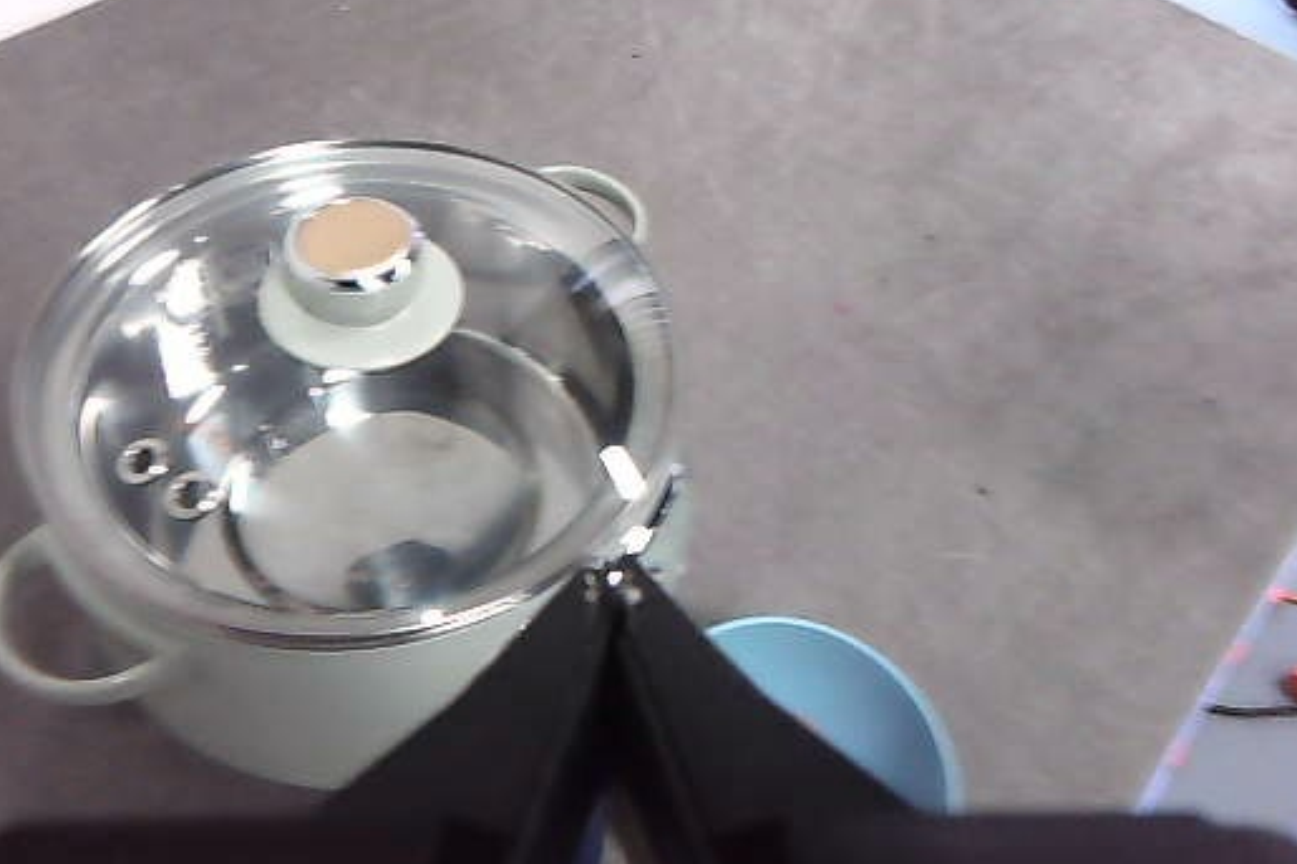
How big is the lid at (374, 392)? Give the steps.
Real size ≈ 23.8 cm
Edges: (13, 392), (668, 392)
Apparent size = 668 - 13 = 655 px
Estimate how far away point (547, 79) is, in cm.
76.5
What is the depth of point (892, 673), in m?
0.421
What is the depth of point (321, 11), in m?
0.794
